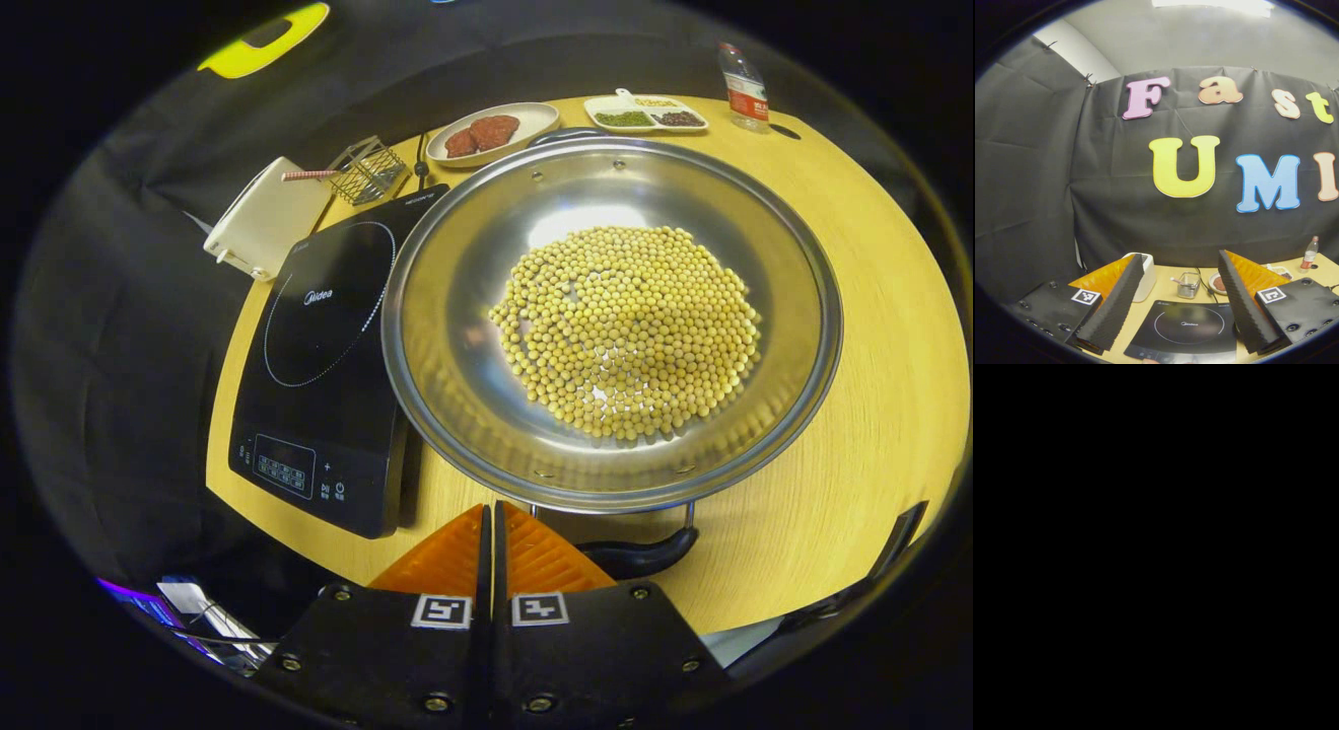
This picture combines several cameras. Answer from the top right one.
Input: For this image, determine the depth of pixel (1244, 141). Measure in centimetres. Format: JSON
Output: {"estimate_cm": 75.0}
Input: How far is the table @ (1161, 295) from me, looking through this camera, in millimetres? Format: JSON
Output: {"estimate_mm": 534}
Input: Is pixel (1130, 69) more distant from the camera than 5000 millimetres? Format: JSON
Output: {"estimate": false}
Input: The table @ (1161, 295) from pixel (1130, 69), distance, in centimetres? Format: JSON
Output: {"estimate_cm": 341.2}
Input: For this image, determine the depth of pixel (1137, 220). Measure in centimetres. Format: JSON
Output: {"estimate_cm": 86.2}
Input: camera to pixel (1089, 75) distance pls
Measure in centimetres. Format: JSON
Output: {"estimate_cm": 105.2}
